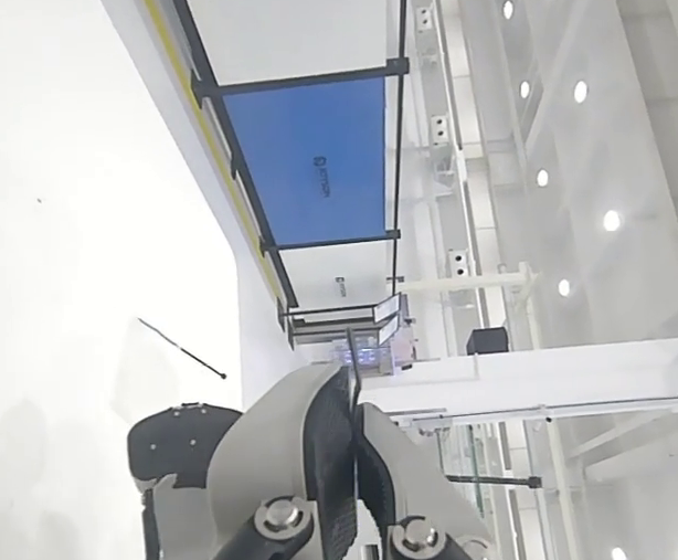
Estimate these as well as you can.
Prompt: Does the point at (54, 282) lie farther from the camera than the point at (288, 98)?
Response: no

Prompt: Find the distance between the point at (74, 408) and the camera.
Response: 0.32 meters

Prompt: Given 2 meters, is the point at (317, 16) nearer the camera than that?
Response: no

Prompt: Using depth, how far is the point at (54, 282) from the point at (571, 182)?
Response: 5.60 meters

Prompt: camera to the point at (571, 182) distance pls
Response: 5.25 meters

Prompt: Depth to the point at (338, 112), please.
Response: 2.72 meters

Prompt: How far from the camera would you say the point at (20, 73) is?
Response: 0.33 meters

